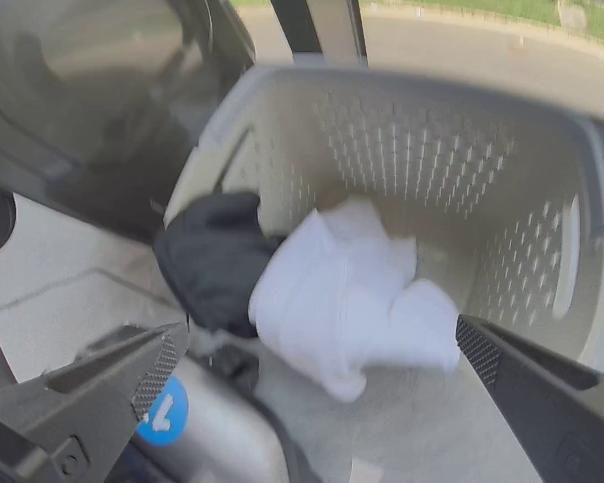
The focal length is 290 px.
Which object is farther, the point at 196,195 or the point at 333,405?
the point at 333,405

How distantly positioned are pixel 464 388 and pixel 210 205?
18.18 inches

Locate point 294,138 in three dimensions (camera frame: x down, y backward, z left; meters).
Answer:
(-0.147, -0.394, 0.012)

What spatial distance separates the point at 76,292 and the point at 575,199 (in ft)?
3.525

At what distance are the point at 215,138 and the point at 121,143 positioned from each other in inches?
5.29

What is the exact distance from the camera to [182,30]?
31.8cm

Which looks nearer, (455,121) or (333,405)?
(455,121)

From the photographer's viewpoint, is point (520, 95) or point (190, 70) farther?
point (190, 70)

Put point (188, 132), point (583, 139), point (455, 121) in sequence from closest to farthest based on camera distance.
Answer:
1. point (583, 139)
2. point (455, 121)
3. point (188, 132)

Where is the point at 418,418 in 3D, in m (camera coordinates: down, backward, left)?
(0.293, -0.416, -0.179)

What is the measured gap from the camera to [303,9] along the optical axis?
330 millimetres

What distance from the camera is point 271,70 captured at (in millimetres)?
301

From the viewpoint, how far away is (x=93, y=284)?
715 mm

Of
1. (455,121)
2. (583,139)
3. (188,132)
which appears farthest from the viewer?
(188,132)

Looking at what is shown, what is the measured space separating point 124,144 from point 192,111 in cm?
12.3

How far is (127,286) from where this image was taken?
26.42 inches

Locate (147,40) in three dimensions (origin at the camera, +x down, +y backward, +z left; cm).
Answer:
(-24.1, -27.7, 20.2)

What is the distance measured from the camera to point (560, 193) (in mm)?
221

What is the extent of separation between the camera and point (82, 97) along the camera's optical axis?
0.792 feet

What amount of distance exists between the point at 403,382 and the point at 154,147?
1.703 ft

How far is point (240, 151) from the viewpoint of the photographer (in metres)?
0.340

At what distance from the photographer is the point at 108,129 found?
0.290 metres

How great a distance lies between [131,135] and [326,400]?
19.70 inches
